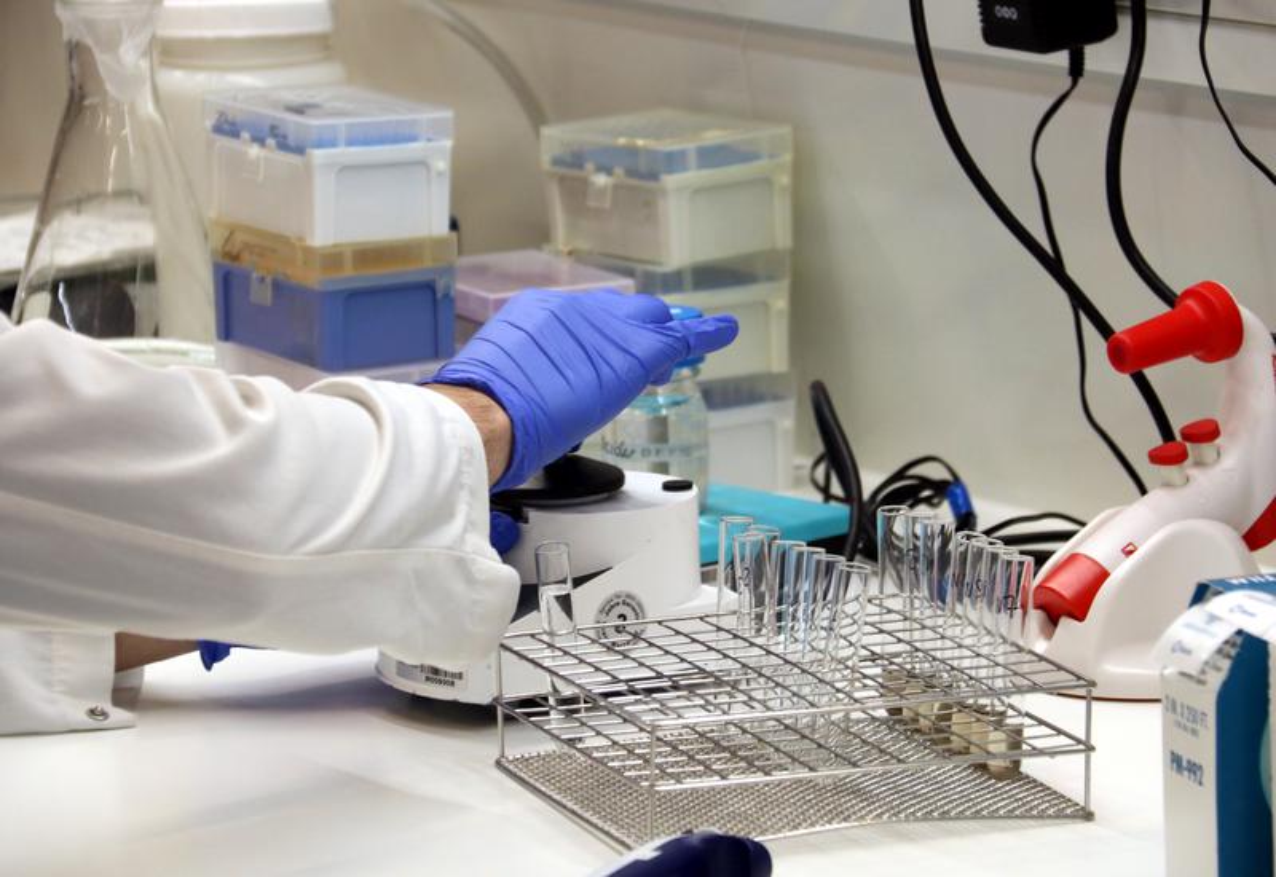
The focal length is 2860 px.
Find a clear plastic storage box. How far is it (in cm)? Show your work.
Location: (324, 259)
Edge pixels: (212, 249), (455, 259)
Size in the image = sqrt((455 - 212)^2 + (259 - 249)^2) = 243 px
True size ≈ 13.3 cm
Depth = focal length * true size / size in the image = 2860 * 13.3 / 243 = 156.5 cm
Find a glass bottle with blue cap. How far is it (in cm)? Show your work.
Location: (665, 424)
Edge pixels: (653, 471), (696, 308)
Size in the image = sqrt((696 - 653)^2 + (471 - 308)^2) = 169 px
True size ≈ 8.9 cm
Depth = focal length * true size / size in the image = 2860 * 8.9 / 169 = 150.6 cm
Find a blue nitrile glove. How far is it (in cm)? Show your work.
Location: (574, 364)
Edge pixels: (437, 383), (731, 316)
Size in the image = sqrt((731 - 437)^2 + (383 - 316)^2) = 302 px
True size ≈ 13.4 cm
Depth = focal length * true size / size in the image = 2860 * 13.4 / 302 = 126.9 cm
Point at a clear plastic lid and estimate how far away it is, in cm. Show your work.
Location: (659, 142)
Edge pixels: (541, 145), (790, 139)
Size in the image = sqrt((790 - 541)^2 + (145 - 139)^2) = 249 px
True size ≈ 14.2 cm
Depth = focal length * true size / size in the image = 2860 * 14.2 / 249 = 163.1 cm
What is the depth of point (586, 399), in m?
1.264
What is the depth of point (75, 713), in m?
1.268
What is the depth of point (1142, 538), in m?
1.296
